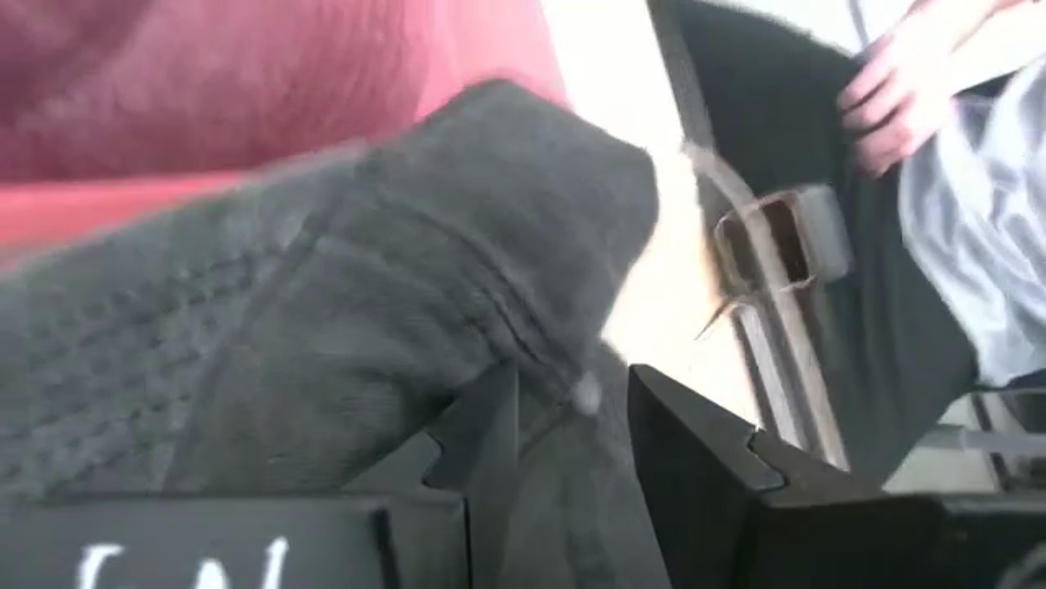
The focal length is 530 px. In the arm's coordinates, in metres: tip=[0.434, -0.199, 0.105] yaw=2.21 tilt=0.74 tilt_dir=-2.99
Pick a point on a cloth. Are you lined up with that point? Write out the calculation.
Cloth: pixel (241, 341)
Spot straight below the gripper: (561, 396)
Gap right in the image ≈ -0.065 m
Gap up in the image ≈ 0.010 m
Image right, in the arm's axes = (cos(yaw), sin(yaw)) = (cos(2.21), sin(2.21)) = (-0.597, 0.803)
Image up, in the arm's axes = (-sin(yaw), cos(yaw)) = (-0.803, -0.597)
Move = gap right · image right + gap up · image up = -0.065 · (-0.597, 0.803) + 0.010 · (-0.803, -0.597) = (0.031, -0.058) m
Goal = tip + move = (0.434, -0.199) + (0.031, -0.058) = (0.465, -0.257) m
Length of the move = √(0.031² + (-0.058)²) = 0.066 m
Lined up (within 0.02 m)? 0.066 ≥ 0.02, so no
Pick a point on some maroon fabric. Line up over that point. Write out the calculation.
Maroon fabric: pixel (165, 87)
Spot straight below the gripper: (561, 396)
Gap right in the image ≈ -0.090 m
Gap up in the image ≈ 0.068 m
Image right, in the arm's axes = (cos(yaw), sin(yaw)) = (cos(2.21), sin(2.21)) = (-0.597, 0.803)
Image up, in the arm's axes = (-sin(yaw), cos(yaw)) = (-0.803, -0.597)
Move = gap right · image right + gap up · image up = -0.090 · (-0.597, 0.803) + 0.068 · (-0.803, -0.597) = (-0.001, -0.113) m
Goal = tip + move = (0.434, -0.199) + (-0.001, -0.113) = (0.433, -0.312) m
Length of the move = √((-0.001)² + (-0.113)²) = 0.113 m
Lined up before the move (within 0.02 m)? 0.113 ≥ 0.02, so no
